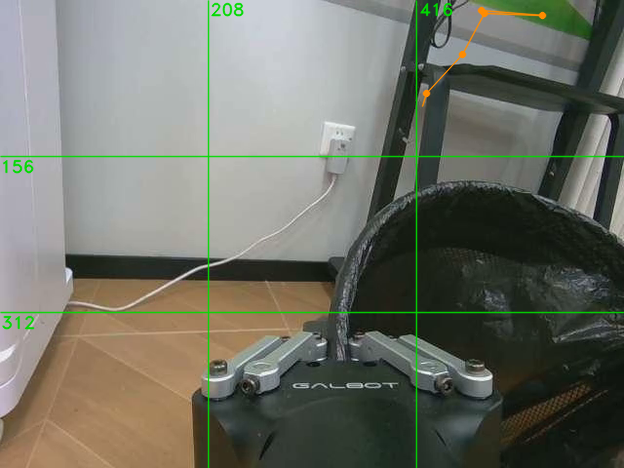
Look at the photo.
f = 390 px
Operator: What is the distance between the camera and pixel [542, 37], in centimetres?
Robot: 105
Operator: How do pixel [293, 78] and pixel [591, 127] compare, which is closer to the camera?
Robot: pixel [293, 78]
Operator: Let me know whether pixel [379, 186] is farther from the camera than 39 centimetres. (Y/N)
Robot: Y
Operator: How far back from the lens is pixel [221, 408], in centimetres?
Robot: 13
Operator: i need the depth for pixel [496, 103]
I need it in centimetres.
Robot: 108
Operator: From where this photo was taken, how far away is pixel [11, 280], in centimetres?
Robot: 43
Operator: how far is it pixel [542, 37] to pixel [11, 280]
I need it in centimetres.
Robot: 131
